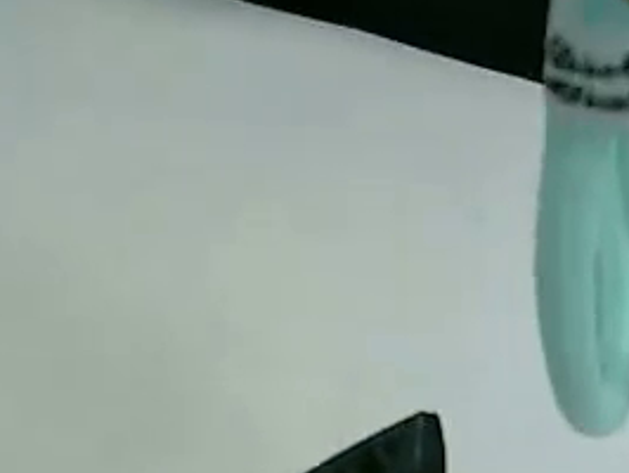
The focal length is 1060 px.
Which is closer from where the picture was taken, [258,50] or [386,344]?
[386,344]

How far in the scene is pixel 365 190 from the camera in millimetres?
353

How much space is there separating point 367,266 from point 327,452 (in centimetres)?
7.2

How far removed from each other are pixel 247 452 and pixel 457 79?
198mm

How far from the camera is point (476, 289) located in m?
0.32

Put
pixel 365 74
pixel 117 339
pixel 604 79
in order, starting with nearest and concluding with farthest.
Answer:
pixel 604 79, pixel 117 339, pixel 365 74

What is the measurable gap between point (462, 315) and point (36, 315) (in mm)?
117

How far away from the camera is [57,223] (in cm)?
32.2

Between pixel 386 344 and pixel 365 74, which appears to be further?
pixel 365 74

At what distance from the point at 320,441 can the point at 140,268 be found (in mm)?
76

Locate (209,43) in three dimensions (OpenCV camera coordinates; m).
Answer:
(-0.037, -0.070, 0.404)

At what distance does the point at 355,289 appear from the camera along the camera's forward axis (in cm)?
31.7

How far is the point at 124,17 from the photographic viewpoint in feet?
1.33

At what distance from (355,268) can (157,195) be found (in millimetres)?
64

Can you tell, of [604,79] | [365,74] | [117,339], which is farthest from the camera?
[365,74]

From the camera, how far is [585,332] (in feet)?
0.52

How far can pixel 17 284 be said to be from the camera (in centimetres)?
30.1

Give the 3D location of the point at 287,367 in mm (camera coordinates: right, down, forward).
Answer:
(-7, 35, 291)

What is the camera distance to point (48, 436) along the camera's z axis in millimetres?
266

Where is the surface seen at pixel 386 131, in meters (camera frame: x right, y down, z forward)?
(0.025, -0.037, 0.380)

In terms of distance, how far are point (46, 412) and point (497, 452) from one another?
11.3 centimetres

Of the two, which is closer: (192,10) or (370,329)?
(370,329)

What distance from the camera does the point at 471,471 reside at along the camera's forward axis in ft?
0.89
